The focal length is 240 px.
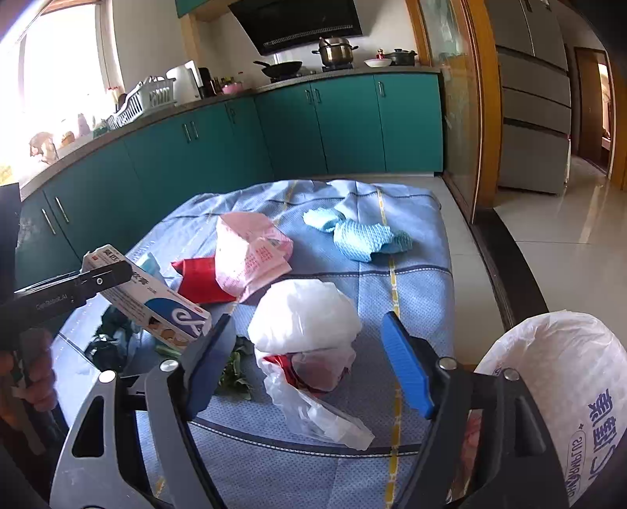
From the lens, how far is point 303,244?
0.294 metres

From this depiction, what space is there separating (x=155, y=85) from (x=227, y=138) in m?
0.566

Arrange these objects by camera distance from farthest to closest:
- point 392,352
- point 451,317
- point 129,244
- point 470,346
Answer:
point 129,244 > point 470,346 > point 451,317 > point 392,352

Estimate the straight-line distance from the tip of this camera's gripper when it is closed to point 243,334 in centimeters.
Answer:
10.1

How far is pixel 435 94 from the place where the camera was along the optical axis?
44.16 inches

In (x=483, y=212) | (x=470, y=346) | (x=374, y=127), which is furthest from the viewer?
(x=374, y=127)

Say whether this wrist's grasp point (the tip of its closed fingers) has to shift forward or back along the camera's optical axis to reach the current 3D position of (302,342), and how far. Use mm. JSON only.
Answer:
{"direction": "back", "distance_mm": 19}

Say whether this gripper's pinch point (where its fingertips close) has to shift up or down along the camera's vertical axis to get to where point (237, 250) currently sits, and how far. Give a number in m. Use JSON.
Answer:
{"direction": "up", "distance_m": 0.040}

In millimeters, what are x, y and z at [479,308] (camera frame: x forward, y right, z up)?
(679, 593, -190)

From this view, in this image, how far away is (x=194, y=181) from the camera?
3.348 feet

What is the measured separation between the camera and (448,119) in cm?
113.5

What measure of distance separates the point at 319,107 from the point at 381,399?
1651 mm

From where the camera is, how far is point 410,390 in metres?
0.071

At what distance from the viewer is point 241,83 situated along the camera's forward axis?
1284mm

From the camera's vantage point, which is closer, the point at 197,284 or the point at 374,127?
the point at 197,284

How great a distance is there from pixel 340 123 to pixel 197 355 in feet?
5.404

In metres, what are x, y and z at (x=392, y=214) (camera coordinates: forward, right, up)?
(0.305, 0.108, 0.053)

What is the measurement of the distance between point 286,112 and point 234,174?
597 mm

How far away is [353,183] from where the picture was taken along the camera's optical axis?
15.26 inches

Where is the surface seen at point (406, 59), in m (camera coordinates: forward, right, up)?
(1.128, 0.647, 1.311)

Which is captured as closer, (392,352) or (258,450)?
(392,352)

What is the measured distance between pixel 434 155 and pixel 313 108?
0.879 metres

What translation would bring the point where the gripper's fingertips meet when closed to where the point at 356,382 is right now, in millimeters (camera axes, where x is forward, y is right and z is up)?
(21, 31, -53)

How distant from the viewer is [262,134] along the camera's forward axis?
158.4 centimetres

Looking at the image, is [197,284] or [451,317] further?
[197,284]

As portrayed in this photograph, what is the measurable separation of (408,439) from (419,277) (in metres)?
0.147

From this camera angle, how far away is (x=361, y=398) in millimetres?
139
